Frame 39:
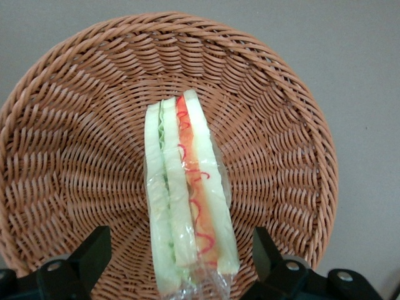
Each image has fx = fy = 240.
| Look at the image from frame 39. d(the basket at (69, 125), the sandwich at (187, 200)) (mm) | 155 |
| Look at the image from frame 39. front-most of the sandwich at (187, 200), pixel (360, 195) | sandwich at (187, 200) |
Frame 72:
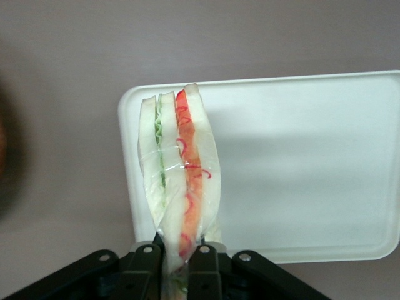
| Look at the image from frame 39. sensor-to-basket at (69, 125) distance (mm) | 231 |
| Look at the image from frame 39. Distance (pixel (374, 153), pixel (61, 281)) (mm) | 299 |
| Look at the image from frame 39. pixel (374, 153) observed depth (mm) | 261 |
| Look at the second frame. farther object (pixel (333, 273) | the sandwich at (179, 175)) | pixel (333, 273) |
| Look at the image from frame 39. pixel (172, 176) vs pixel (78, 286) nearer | pixel (78, 286) |
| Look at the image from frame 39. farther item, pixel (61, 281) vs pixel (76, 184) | pixel (76, 184) |
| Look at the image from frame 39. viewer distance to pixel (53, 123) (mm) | 216 |
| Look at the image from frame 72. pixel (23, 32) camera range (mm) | 305 |
